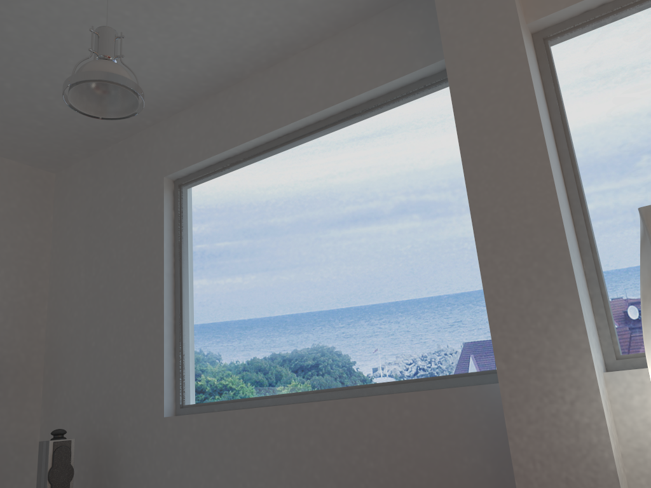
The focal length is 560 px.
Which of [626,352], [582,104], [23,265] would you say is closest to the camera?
[626,352]

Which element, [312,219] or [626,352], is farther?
[312,219]

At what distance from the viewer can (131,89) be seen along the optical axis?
2727 millimetres

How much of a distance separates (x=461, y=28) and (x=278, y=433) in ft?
8.17

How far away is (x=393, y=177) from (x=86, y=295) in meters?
2.83

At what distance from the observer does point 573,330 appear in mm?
2366

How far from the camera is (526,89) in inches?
106

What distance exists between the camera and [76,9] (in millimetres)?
3284

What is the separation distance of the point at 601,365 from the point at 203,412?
2.52 meters

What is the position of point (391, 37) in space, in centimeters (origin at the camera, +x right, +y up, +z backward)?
(41, 126, -344)

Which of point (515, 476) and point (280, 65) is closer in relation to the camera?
point (515, 476)

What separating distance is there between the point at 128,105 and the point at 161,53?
955 mm

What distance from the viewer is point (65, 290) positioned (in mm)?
4845

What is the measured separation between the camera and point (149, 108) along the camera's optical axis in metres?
4.36

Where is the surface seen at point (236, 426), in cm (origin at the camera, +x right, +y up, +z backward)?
(-55, -114, -351)

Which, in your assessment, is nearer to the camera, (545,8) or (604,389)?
(604,389)

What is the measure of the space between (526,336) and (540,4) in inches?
68.8

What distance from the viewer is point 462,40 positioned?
2936mm

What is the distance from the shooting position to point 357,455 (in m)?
3.02

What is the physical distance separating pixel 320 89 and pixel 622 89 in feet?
5.81

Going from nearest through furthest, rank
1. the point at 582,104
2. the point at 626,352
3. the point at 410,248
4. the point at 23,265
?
the point at 626,352 → the point at 582,104 → the point at 410,248 → the point at 23,265

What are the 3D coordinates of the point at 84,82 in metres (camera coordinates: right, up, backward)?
(-1.13, 0.76, -2.65)

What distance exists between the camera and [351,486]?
3.00m
